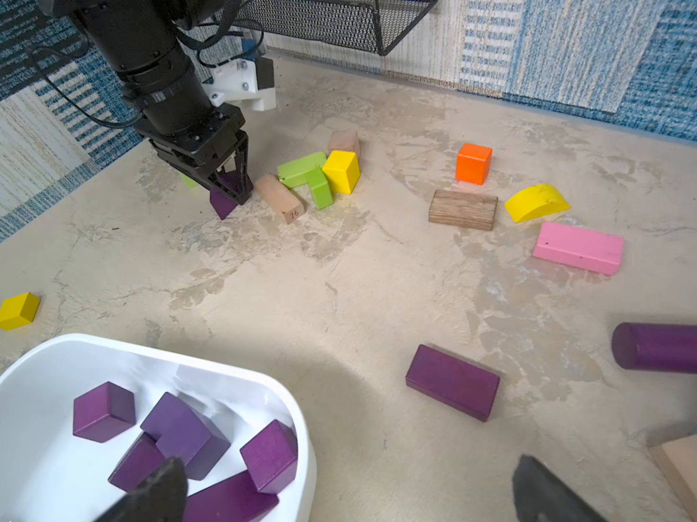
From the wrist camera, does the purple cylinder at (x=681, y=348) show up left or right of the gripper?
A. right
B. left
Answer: A. right
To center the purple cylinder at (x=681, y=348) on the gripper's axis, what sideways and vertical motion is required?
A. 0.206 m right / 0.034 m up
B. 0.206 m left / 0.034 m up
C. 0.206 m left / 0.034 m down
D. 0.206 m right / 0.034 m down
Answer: D. 0.206 m right / 0.034 m down
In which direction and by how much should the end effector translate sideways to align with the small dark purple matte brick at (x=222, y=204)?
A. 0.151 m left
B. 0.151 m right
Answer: A. 0.151 m left
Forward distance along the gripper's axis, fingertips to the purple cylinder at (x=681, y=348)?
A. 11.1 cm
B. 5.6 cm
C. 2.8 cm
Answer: A. 11.1 cm
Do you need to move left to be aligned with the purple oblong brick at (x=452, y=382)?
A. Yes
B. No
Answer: B. No
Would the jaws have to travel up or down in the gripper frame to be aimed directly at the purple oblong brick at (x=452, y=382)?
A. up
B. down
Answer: B. down
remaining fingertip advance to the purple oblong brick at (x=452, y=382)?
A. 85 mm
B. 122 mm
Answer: B. 122 mm
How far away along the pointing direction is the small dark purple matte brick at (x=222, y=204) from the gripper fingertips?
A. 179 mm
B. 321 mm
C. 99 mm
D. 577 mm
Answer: B. 321 mm
